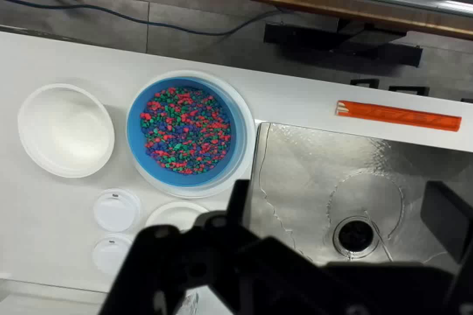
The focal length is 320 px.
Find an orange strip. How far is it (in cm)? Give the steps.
Pixel: (400, 117)
Opposite edges: (336, 107), (460, 124)
Span in pixels = √((460 - 336)² + (124 - 107)²) = 125 px
True span ≈ 22.6 cm
Depth = focal length · true span / span in pixels = 320 · 22.6 / 125 = 57.9 cm
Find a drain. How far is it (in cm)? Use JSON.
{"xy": [355, 236], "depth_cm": 81.0}
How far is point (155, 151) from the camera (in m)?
0.561
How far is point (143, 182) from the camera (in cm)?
60.7
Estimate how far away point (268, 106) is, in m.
0.577
